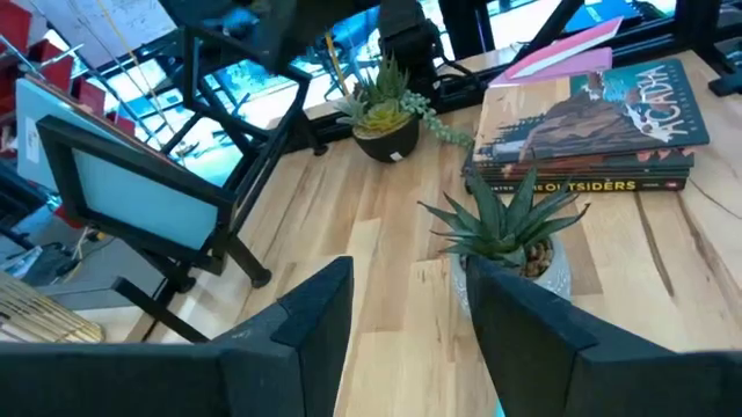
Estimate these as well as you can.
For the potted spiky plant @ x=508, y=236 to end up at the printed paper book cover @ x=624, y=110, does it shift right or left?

right

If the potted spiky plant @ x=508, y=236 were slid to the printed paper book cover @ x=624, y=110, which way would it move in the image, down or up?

up

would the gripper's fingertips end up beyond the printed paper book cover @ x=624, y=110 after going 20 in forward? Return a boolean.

true

